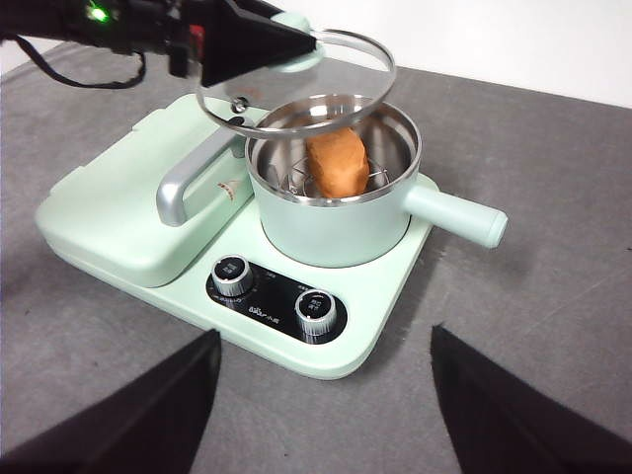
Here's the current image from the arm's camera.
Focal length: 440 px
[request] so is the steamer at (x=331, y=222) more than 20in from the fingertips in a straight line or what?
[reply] no
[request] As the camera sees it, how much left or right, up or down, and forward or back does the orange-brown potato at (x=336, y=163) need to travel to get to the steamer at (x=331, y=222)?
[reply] left 0.2in; down 2.1in; back 0.9in
